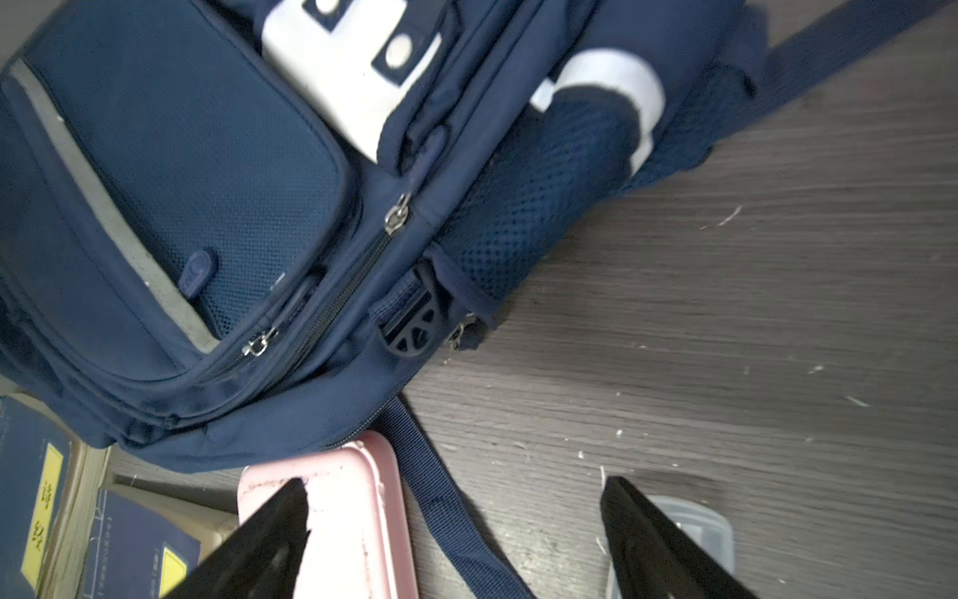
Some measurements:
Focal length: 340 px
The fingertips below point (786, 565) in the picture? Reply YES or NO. NO
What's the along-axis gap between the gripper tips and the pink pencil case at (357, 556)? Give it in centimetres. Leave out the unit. 3.1
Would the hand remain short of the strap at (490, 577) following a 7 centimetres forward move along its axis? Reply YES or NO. NO
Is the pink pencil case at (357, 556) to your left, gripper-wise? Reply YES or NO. YES
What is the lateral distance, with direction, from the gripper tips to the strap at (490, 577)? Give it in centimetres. right 1.2
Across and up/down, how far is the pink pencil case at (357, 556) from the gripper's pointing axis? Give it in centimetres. left 5.3 / down 8.9
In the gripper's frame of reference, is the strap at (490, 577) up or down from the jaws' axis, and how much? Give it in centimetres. down 10.8
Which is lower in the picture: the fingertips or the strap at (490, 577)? the strap at (490, 577)
